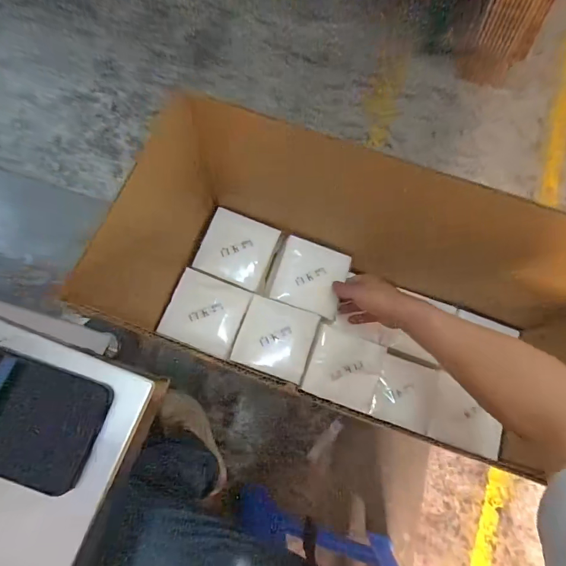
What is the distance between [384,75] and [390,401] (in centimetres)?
103.4

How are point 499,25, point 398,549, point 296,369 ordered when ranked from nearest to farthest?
point 296,369, point 398,549, point 499,25

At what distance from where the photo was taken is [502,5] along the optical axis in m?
1.097

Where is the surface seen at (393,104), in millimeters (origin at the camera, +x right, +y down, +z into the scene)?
(360, -582, 1211)

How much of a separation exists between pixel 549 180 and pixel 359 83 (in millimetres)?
695

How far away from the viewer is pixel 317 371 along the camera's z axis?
0.588 m

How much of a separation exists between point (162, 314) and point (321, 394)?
280 millimetres

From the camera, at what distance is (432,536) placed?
0.934m

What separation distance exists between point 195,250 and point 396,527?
84.7cm

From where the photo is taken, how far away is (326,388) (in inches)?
22.70

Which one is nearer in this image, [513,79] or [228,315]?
[228,315]

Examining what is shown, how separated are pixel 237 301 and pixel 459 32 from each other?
116.5 centimetres

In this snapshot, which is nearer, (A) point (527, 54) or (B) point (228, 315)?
(B) point (228, 315)

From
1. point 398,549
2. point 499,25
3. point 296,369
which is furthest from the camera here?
point 499,25

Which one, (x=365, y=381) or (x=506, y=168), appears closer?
(x=365, y=381)

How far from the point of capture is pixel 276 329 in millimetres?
609

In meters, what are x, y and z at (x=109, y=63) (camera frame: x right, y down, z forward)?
(-0.500, -0.631, 1.067)

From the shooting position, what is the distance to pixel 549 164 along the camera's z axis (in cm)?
119.9

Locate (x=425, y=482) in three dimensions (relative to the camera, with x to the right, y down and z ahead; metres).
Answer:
(0.373, 0.520, 0.969)

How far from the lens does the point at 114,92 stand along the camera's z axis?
1.078 metres

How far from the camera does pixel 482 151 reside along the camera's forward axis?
1.007 metres

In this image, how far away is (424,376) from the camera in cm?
63.8

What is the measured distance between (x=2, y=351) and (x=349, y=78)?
4.144 feet
